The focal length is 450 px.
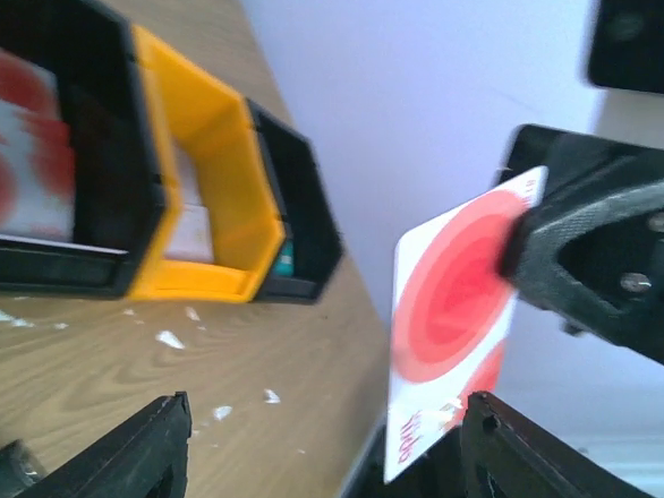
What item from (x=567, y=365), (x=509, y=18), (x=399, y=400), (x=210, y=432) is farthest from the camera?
(x=567, y=365)

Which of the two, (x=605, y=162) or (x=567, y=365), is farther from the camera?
(x=567, y=365)

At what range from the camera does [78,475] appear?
2.34 inches

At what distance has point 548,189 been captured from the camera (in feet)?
0.429

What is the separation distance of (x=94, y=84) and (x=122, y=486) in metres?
0.295

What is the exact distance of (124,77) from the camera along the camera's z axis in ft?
0.907

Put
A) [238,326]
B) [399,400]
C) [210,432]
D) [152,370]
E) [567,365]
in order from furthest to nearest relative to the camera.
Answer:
[567,365] → [238,326] → [210,432] → [152,370] → [399,400]

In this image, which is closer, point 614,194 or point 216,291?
point 614,194

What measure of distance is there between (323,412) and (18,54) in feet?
1.304

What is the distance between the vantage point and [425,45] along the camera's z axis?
2.179ft

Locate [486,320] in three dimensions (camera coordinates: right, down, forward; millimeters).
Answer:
(44, 21, 127)

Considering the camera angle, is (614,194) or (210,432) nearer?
(614,194)

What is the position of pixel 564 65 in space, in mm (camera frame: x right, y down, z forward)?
(310, -245, 602)

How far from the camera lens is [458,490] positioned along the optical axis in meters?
0.393

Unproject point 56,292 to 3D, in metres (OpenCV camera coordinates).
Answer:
(-0.144, 0.023, 0.226)

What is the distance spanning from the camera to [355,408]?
52.6 centimetres

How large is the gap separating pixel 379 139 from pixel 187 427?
655 mm

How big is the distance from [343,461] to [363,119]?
1.640 ft

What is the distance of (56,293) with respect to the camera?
0.226m

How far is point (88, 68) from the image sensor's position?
0.294 metres

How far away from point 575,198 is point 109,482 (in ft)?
0.416

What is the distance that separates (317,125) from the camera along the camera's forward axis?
2.435ft

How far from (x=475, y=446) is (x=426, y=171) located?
0.631m
